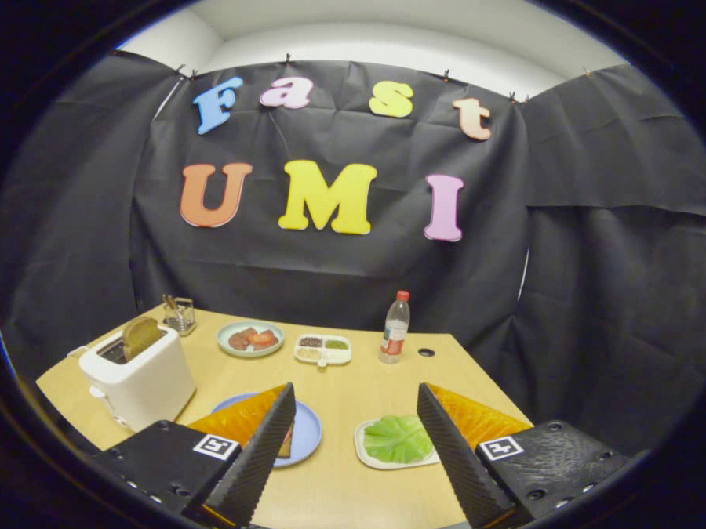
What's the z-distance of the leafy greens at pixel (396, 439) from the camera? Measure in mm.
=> About 319 mm.
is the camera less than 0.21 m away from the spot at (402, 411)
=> no
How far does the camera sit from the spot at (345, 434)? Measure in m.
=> Estimated at 0.351 m.
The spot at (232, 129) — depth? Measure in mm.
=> Depth: 826 mm.
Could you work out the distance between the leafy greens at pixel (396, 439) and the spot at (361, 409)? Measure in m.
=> Looks like 0.128 m.
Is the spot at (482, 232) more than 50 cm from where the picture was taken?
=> yes
